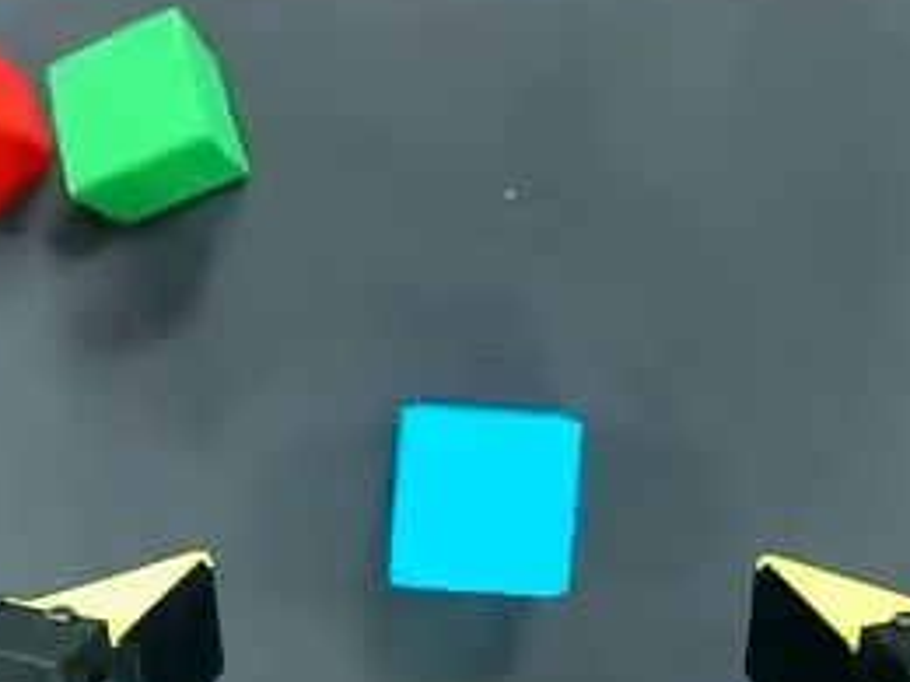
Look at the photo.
How wide is the blue cube at x=484, y=473, for grasping purposes? 1.2 inches
